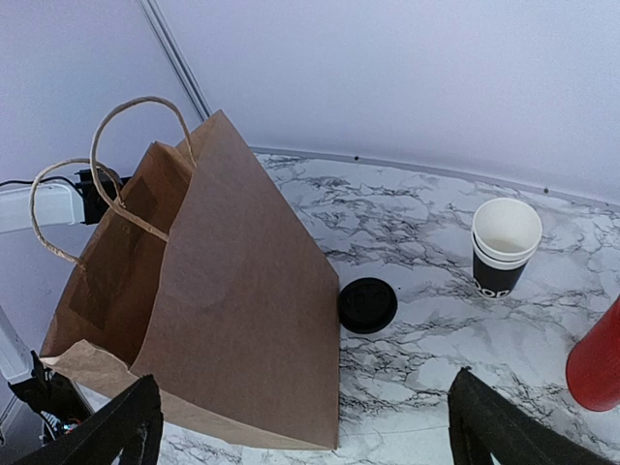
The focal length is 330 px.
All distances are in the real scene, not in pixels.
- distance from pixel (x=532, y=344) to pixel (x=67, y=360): 491 millimeters
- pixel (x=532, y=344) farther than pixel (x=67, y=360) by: 179 millimeters
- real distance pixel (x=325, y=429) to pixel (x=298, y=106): 634 millimeters
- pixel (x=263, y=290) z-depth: 274 millimeters
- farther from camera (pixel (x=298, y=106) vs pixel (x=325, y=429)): pixel (x=298, y=106)
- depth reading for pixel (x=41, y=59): 499 millimeters
